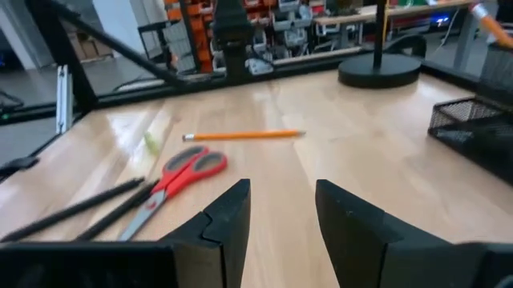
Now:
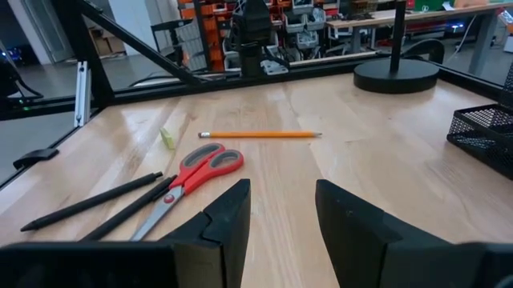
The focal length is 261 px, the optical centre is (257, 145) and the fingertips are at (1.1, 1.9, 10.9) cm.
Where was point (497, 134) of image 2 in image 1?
[475, 127]
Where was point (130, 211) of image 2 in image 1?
[112, 217]
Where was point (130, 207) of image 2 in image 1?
[112, 213]
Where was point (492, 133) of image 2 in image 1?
[471, 125]
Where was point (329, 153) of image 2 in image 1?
[312, 151]
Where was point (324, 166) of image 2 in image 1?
[308, 165]
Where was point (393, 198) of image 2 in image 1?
[377, 195]
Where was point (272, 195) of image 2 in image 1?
[256, 196]
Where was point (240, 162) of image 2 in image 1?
[224, 163]
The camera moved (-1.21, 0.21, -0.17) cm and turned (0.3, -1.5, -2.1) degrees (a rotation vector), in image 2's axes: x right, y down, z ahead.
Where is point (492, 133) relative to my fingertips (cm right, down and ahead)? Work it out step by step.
In image 1: (471, 125)
Lens distortion: small
With the camera's turn undone = (471, 125) rotated by (-0.3, 1.5, 2.1) degrees = (483, 134)
Shift in x = 483 - 492 = -9 px, too small to triangulate
Depth: about 25.3 cm
Right of the camera: about 23.1 cm
Down from the camera: about -1.2 cm
Offset = (right, down, depth) - fingertips = (23.1, -1.2, 25.3) - (1.1, 1.9, 10.9) = (22.0, -3.1, 14.4) cm
Between the fingers? no
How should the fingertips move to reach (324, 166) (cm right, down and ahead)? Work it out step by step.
In image 1: (308, 165)
Lens distortion: small, but the parallax is too slight for a reliable depth
Depth: about 30.2 cm
Right of the camera = (x - centre x) * depth / focal length = (324 - 257) * 30.2 / 261 = 7.8 cm
Down from the camera = (y - centre y) * depth / focal length = (166 - 145) * 30.2 / 261 = 2.4 cm
Offset = (right, down, depth) - fingertips = (7.8, 2.4, 30.2) - (1.1, 1.9, 10.9) = (6.7, 0.5, 19.3) cm
Between the fingers? no
